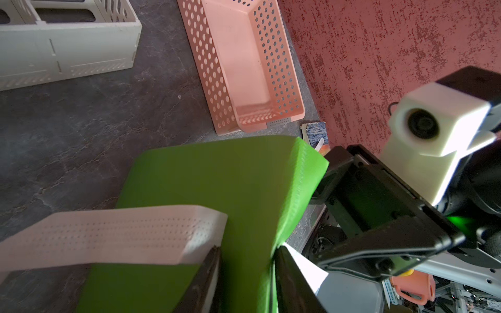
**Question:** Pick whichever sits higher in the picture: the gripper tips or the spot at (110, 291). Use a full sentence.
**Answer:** In the picture, the gripper tips appear higher than the spot at (110, 291).

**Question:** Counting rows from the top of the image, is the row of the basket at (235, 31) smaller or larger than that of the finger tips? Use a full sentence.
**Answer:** The row number is smaller for the basket at (235, 31).

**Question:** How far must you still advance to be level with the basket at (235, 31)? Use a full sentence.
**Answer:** Measured along the approach axis, the fingertips are short of the basket at (235, 31) by 0.425 m.

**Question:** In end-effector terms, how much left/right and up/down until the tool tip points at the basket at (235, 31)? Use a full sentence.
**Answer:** The sideways and vertical offset from the gripper's axis to the basket at (235, 31) is 0.029 m to the left and 0.144 m up.

